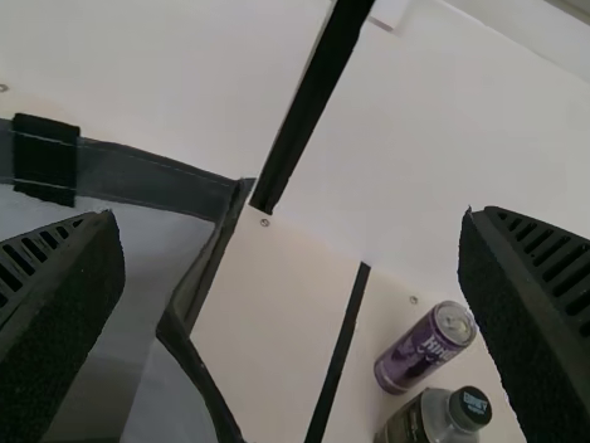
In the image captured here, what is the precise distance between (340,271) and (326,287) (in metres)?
0.04

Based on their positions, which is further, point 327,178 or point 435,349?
point 327,178

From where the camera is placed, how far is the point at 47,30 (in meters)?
0.67

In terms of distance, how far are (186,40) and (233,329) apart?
0.36m

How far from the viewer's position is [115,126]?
0.75 metres

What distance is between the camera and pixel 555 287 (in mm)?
82

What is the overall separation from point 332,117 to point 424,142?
0.386ft

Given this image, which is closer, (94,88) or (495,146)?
(495,146)

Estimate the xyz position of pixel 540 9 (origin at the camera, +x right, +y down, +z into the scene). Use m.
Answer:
(0.310, -0.267, 0.587)

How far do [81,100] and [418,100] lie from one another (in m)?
0.49

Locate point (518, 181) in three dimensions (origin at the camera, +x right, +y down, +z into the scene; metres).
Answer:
(0.274, -0.048, 0.586)

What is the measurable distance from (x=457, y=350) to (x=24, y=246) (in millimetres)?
528

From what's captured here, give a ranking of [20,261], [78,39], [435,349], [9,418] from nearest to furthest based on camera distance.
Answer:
[9,418] < [20,261] < [435,349] < [78,39]

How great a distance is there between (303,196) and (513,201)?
287 mm

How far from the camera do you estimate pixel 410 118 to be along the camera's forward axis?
1.888 ft

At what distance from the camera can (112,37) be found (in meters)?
0.64

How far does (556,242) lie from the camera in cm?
9.2

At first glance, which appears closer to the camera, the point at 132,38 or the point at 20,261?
the point at 20,261

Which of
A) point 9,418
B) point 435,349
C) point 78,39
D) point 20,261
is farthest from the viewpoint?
point 78,39

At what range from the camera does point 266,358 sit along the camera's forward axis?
2.045ft

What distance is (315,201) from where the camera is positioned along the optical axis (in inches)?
28.32

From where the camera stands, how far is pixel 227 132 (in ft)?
2.25

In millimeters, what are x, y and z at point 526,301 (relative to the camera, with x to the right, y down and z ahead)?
(38, 13, 80)
